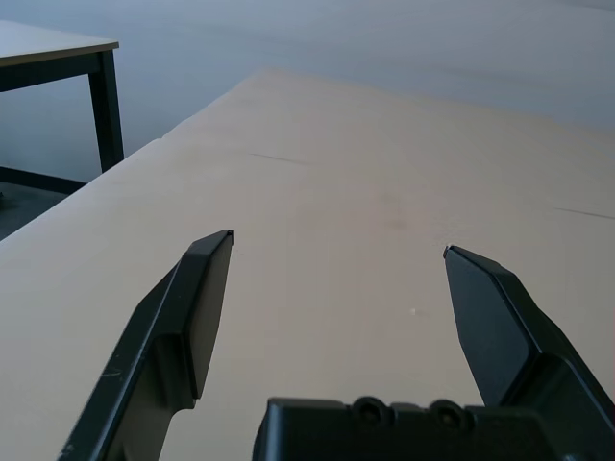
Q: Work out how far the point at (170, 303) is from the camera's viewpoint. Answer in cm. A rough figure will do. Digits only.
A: 9
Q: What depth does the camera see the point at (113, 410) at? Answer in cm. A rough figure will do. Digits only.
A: 6
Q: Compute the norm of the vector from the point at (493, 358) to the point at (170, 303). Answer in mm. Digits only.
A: 79
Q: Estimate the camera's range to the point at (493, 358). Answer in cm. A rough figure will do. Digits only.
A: 9
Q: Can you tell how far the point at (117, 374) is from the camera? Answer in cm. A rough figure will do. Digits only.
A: 7
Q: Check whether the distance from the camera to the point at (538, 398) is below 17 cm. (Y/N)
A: Y
